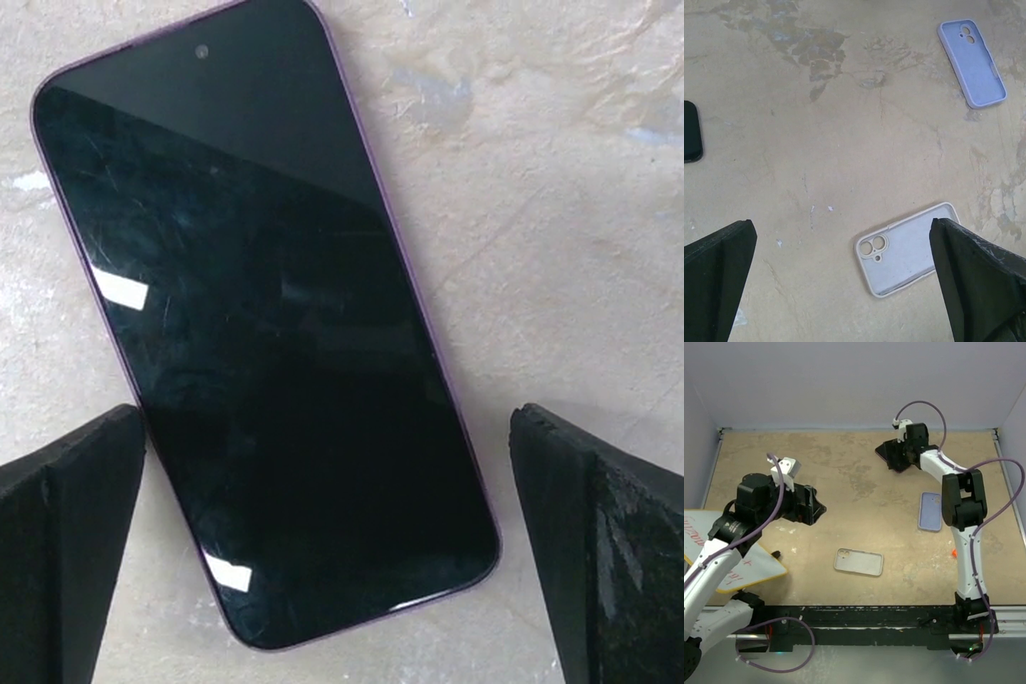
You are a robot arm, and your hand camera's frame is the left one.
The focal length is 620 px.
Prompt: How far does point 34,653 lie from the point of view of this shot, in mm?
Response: 93 mm

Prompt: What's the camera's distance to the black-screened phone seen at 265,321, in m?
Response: 0.150 m

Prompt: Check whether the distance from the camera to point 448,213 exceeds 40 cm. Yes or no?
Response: no

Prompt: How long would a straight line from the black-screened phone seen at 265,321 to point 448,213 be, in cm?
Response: 5.2 cm

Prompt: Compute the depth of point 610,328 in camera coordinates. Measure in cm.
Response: 15.4 cm

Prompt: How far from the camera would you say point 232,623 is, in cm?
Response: 15.4 cm

